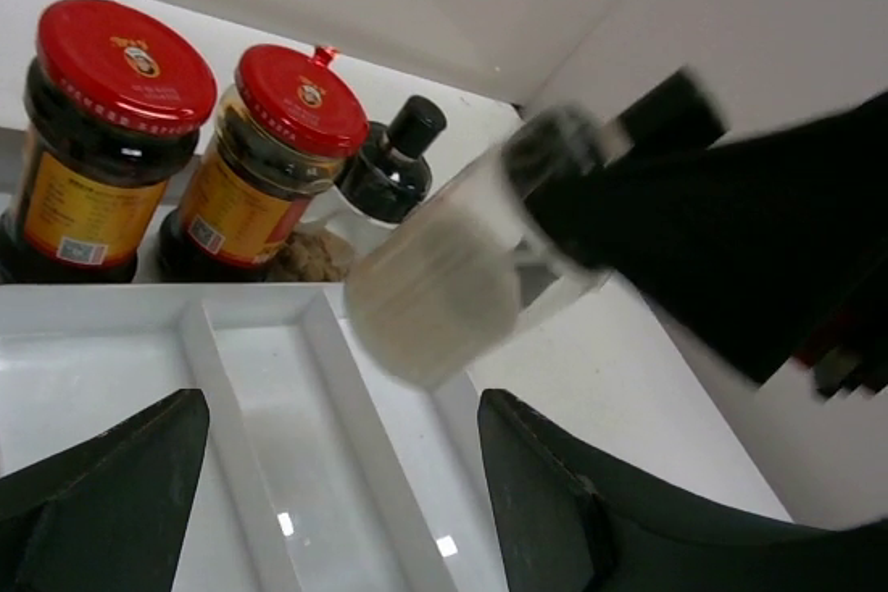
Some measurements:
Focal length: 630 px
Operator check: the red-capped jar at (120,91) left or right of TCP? Left
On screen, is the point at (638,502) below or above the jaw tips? Below
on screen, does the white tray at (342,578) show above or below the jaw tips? Below
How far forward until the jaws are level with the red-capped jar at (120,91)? Approx. 12.0 centimetres
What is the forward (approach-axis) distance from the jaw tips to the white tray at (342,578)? Approx. 2.1 centimetres
